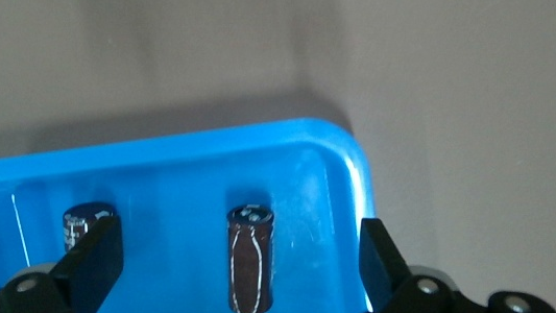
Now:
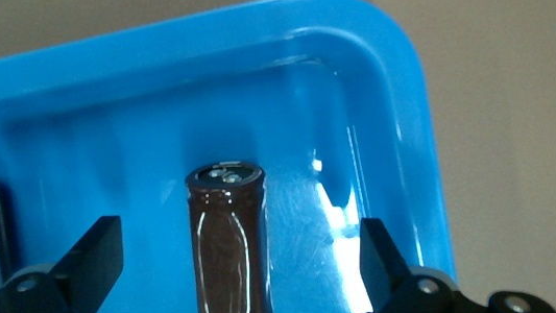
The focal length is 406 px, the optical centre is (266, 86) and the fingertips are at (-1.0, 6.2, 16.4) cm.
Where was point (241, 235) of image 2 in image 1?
[258, 253]
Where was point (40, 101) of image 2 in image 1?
[136, 165]
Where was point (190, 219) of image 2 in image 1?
[228, 239]
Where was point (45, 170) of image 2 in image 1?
[138, 200]
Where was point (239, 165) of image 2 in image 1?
[259, 208]
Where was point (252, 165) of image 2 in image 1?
[267, 208]
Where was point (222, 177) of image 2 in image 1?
[249, 217]
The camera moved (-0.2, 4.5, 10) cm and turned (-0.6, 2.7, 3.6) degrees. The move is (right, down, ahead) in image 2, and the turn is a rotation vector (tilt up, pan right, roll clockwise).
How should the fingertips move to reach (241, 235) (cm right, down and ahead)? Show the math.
Same point in image 1: (258, 253)
Lens distortion: small, but the point shifts too little to triangulate reliably
Estimated depth: about 14.0 cm
Right of the camera = (x - centre x) * depth / focal length = (241 - 266) * 14.0 / 406 = -0.9 cm
Down from the camera = (y - centre y) * depth / focal length = (235 - 86) * 14.0 / 406 = 5.1 cm
From the fingertips = (right, down, depth) - fingertips = (-0.9, 5.1, 14.0) - (-1.0, 6.2, 16.4) = (0.1, -1.1, -2.4) cm
Between the fingers? maybe
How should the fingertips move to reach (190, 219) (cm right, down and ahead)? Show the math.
Same point in image 1: (228, 239)
Lens distortion: small
Without the rotation = (228, 239) rotated by (0.6, -2.7, -3.6) degrees = (218, 238)
Shift in x = 218 - 190 = 28 px
Pixels from centre = 218 - 266 = -48 px
Depth = (focal length * move right - pixels from centre * move ahead) / shift = (406 * (-0.2) - (-48) * 10) / 28 = (-81.2 - (-480)) / 28 = 398.8 / 28 = 14.2 cm
Right of the camera = (x - centre x) * depth / focal length = (190 - 266) * 14.2 / 406 = -2.7 cm
Down from the camera = (y - centre y) * depth / focal length = (219 - 86) * 14.2 / 406 = 4.7 cm
From the fingertips = (right, down, depth) - fingertips = (-2.7, 4.7, 14.2) - (-1.0, 6.2, 16.4) = (-1.7, -1.5, -2.2) cm
Between the fingers? maybe
